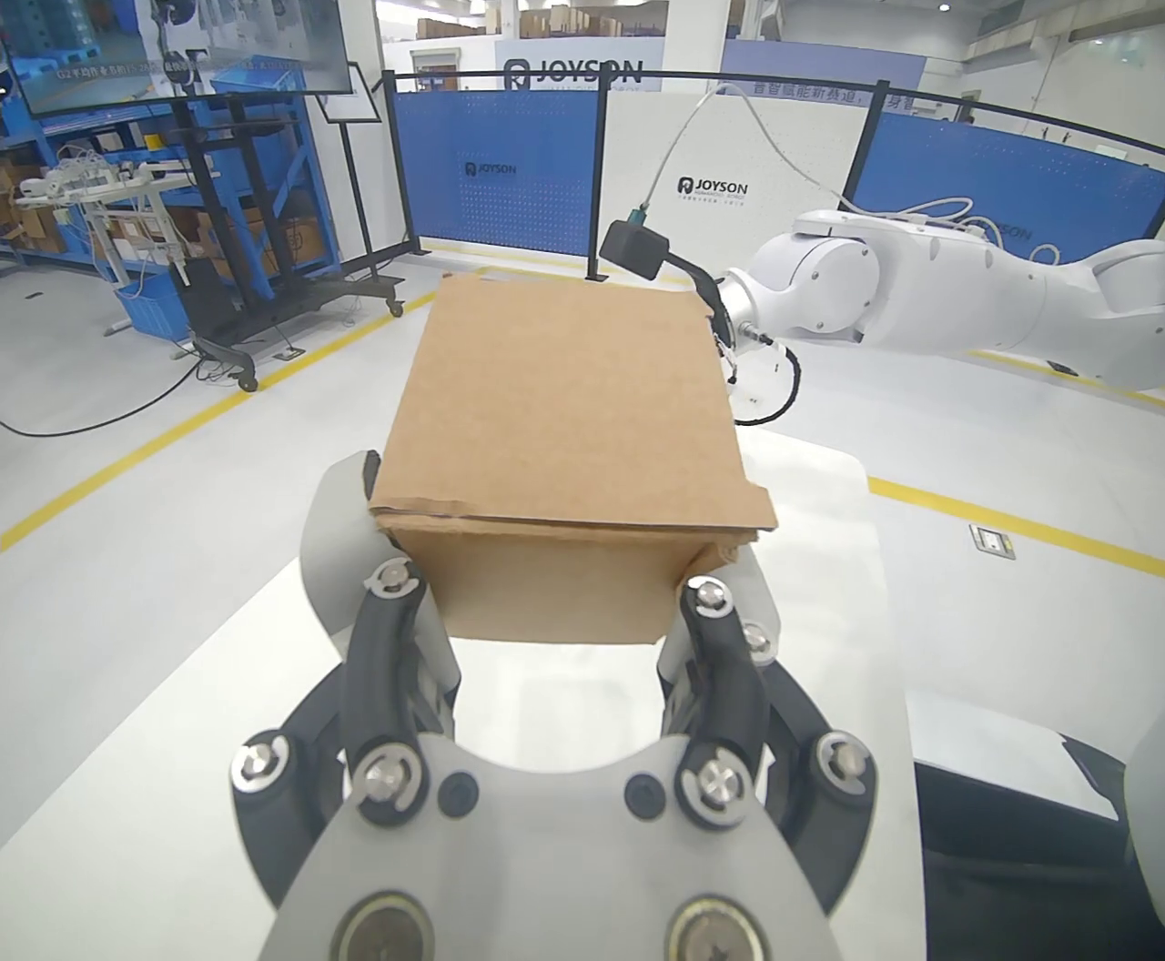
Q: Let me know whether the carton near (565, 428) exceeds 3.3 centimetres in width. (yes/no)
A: yes
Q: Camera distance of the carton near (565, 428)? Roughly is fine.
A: 0.10 metres
